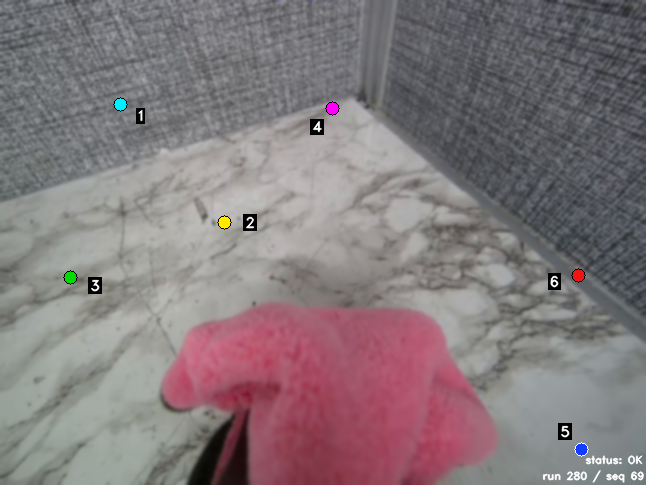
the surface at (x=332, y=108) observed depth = 0.47 m
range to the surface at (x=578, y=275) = 0.32 m
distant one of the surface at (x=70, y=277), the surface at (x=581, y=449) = the surface at (x=70, y=277)
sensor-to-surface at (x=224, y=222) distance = 0.31 m
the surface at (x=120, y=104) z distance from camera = 0.34 m
